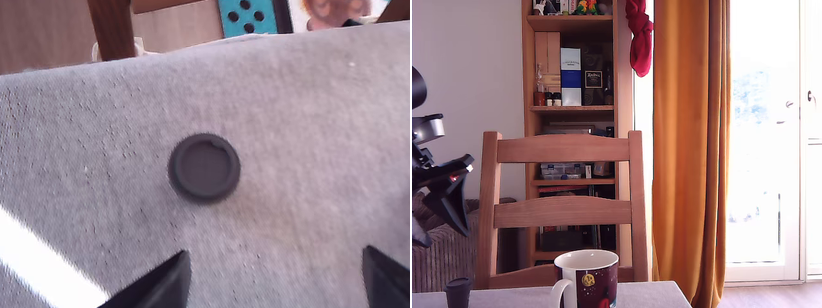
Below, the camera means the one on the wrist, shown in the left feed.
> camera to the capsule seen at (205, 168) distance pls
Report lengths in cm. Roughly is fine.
I'd say 20 centimetres.
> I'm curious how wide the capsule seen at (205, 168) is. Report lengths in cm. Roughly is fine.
That'd be about 3 centimetres.
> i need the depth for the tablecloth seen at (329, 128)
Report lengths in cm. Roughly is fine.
26 centimetres, roughly.
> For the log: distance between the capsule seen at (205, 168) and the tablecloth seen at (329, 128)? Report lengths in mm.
Around 100 millimetres, point to point.
